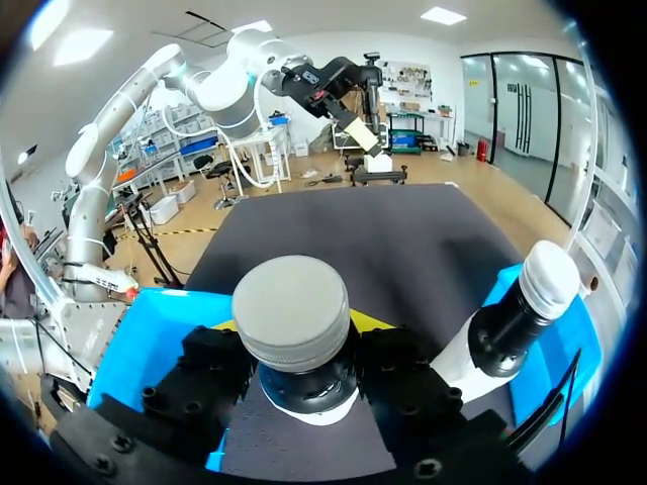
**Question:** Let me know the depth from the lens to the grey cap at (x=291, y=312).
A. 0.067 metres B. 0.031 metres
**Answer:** A

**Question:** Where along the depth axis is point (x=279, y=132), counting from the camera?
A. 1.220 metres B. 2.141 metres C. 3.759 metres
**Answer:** B

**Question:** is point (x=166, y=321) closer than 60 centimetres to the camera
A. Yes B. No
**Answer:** A

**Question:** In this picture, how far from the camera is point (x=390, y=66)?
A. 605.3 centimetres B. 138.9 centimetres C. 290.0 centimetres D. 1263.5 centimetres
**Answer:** C

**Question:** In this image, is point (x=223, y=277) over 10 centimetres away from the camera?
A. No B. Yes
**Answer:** B

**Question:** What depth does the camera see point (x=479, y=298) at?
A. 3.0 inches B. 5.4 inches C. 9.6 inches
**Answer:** C

